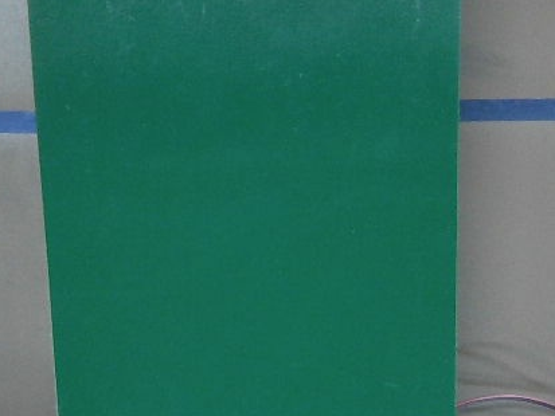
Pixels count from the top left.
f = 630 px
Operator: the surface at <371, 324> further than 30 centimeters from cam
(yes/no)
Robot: No.
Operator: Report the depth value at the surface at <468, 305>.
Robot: Around 30.3 centimeters.
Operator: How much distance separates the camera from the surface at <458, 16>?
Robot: Around 22.2 centimeters.
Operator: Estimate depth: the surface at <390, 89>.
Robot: Around 22.3 centimeters.
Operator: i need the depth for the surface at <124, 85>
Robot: Around 21.9 centimeters.
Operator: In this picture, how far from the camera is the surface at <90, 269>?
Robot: Around 22.1 centimeters.
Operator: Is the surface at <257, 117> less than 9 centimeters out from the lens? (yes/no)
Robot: No.
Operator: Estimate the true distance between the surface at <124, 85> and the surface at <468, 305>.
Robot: Around 19.0 centimeters.
